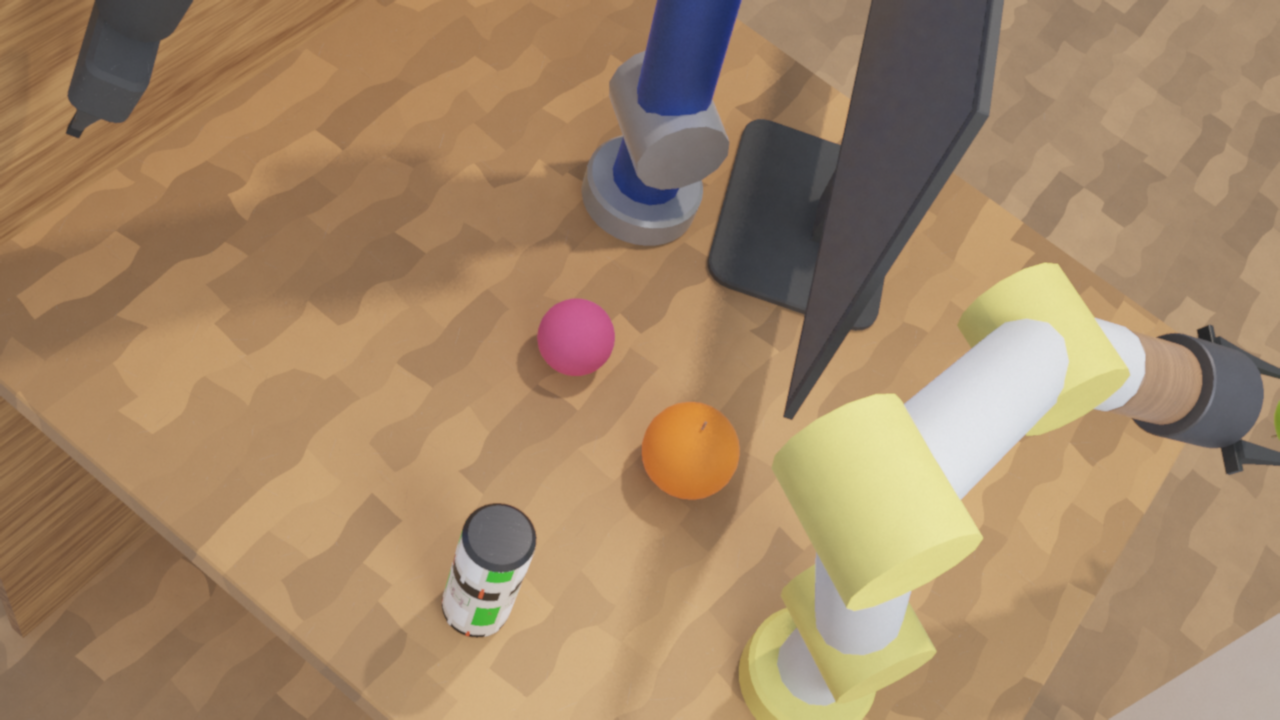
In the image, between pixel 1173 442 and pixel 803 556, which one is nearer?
pixel 803 556

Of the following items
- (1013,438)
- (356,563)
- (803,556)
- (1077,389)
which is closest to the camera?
(1013,438)

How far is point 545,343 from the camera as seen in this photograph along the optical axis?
46.49 inches

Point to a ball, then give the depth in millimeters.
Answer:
(576, 337), 1169 millimeters

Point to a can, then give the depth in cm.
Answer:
(488,569), 96.6 cm

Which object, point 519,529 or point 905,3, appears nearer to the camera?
point 519,529

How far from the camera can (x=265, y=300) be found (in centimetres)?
119.0

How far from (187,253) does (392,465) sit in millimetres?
264

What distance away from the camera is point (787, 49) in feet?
8.37

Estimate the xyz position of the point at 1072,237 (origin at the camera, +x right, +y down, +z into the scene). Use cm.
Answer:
(76.1, -21.6, 246.4)

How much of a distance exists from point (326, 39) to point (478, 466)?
0.48 meters

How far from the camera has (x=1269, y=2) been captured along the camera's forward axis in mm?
2966

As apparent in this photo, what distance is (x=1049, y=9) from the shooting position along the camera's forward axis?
2.79 m

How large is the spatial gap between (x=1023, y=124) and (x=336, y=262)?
5.617ft

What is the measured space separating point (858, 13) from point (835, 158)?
1.33m

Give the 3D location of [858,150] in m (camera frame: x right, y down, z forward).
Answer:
(0.185, -0.177, 1.186)

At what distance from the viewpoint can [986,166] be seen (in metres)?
2.51

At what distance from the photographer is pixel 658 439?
113.6 cm

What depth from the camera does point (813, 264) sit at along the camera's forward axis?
133.7cm
